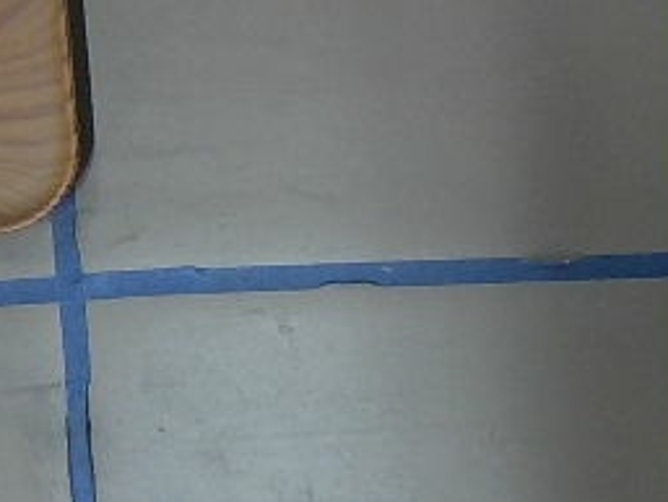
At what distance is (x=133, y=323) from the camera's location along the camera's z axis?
18.84 inches

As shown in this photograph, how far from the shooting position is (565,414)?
0.467 m

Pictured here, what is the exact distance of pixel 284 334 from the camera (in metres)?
0.474

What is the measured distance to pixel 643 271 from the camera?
0.459m

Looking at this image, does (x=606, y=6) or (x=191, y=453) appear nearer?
(x=606, y=6)

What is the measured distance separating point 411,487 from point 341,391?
0.048 m

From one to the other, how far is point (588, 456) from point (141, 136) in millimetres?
214

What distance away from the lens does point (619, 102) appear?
454mm

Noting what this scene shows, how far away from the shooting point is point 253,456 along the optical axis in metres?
0.479

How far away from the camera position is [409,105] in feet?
1.515

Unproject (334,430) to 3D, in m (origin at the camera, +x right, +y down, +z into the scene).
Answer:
(0.000, 0.071, 0.476)

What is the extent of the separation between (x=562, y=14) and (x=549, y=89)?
29mm

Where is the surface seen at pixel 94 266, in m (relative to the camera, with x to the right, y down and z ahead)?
(-0.092, 0.006, 0.478)

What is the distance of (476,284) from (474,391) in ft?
0.139

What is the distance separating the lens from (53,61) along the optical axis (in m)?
0.469

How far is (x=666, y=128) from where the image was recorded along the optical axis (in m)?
0.454

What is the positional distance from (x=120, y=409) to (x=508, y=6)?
0.217 metres

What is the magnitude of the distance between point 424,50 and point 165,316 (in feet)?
0.472

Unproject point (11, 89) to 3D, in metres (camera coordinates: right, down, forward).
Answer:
(-0.121, -0.061, 0.471)

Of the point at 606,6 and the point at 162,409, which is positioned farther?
the point at 162,409
